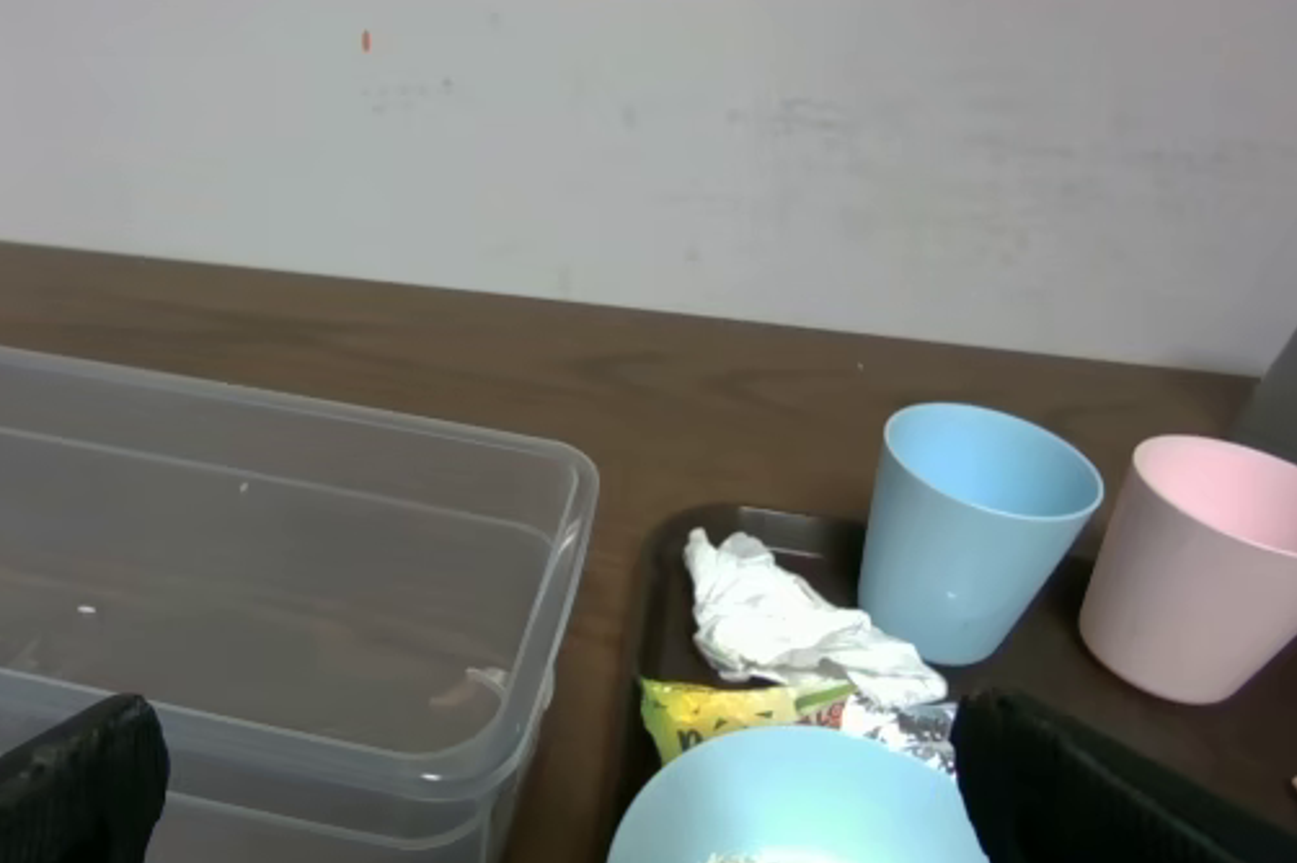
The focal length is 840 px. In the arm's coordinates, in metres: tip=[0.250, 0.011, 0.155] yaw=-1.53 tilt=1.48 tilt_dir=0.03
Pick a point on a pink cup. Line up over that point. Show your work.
Pink cup: pixel (1238, 541)
Spot straight below the gripper: below the image
Error right in the image ~ 0.228 m
Error up in the image ~ 0.150 m
Image right, in the arm's axes = (cos(yaw), sin(yaw)) = (cos(-1.53), sin(-1.53)) = (0.041, -0.999)
Image up, in the arm's axes = (-sin(yaw), cos(yaw)) = (0.999, 0.041)
Move = error right * image right + error up * image up = 0.228 * (0.041, -0.999) + 0.150 * (0.999, 0.041) = (0.159, -0.222) m
Goal = tip + move = (0.250, 0.011) + (0.159, -0.222) = (0.409, -0.211) m
Distance to move = sqrt(0.159**2 + (-0.222)**2) = 0.273 m
Already lined up (within 0.02 m)? 0.273 >= 0.02, so no
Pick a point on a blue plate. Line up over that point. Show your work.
Blue plate: pixel (778, 786)
Spot straight below the gripper: below the image
Error right in the image ~ 0.074 m
Error up in the image ~ 0.087 m
Image right, in the arm's axes = (cos(yaw), sin(yaw)) = (cos(-1.53), sin(-1.53)) = (0.041, -0.999)
Image up, in the arm's axes = (-sin(yaw), cos(yaw)) = (0.999, 0.041)
Move = error right * image right + error up * image up = 0.074 * (0.041, -0.999) + 0.087 * (0.999, 0.041) = (0.090, -0.070) m
Goal = tip + move = (0.250, 0.011) + (0.090, -0.070) = (0.340, -0.059) m
Distance to move = sqrt(0.090**2 + (-0.070)**2) = 0.114 m
Already lined up (within 0.02 m)? 0.114 >= 0.02, so no
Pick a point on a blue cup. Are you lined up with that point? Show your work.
Blue cup: pixel (967, 564)
Spot straight below the gripper: below the image
Error right in the image ~ 0.151 m
Error up in the image ~ 0.162 m
Image right, in the arm's axes = (cos(yaw), sin(yaw)) = (cos(-1.53), sin(-1.53)) = (0.041, -0.999)
Image up, in the arm's axes = (-sin(yaw), cos(yaw)) = (0.999, 0.041)
Move = error right * image right + error up * image up = 0.151 * (0.041, -0.999) + 0.162 * (0.999, 0.041) = (0.168, -0.144) m
Goal = tip + move = (0.250, 0.011) + (0.168, -0.144) = (0.418, -0.133) m
Distance to move = sqrt(0.168**2 + (-0.144)**2) = 0.221 m
Lined up (within 0.02 m)? 0.221 >= 0.02, so no
